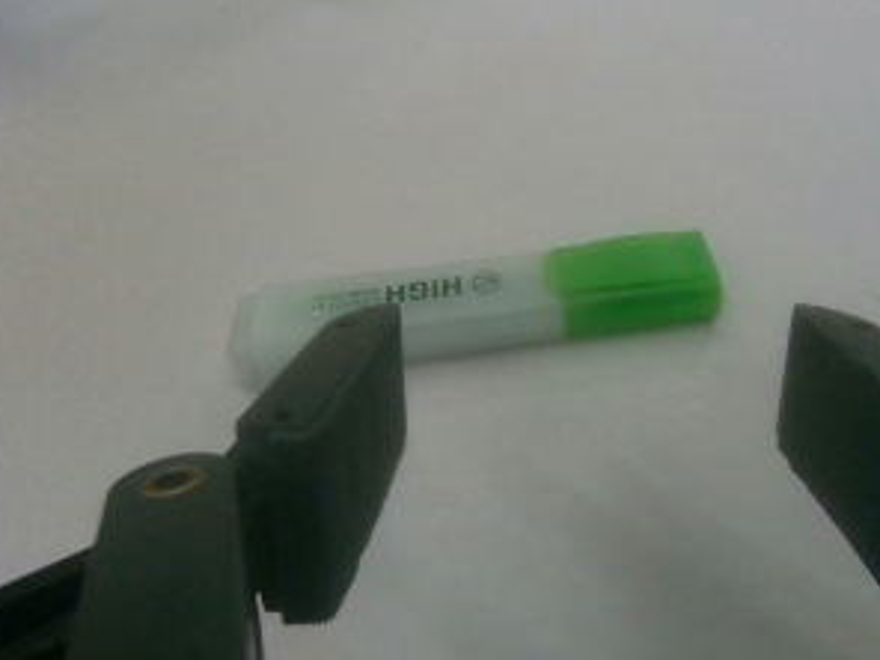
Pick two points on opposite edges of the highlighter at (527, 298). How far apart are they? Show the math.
Actual size ≈ 12.6 cm
Edge pixels: (231, 341), (716, 271)
Size in pixels = √((716 − 231)² + (341 − 271)²) = 490 px
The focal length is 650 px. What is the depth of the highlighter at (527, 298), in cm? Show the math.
Distance = focal length × actual size / size in pixels = 650 × 12.6 / 490 = 16.7 cm
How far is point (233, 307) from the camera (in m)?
0.189
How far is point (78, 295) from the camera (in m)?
0.196
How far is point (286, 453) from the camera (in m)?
0.066
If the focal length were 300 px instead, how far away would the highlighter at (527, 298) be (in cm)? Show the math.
Distance = focal length × actual size / size in pixels = 300 × 12.6 / 490 = 7.7 cm
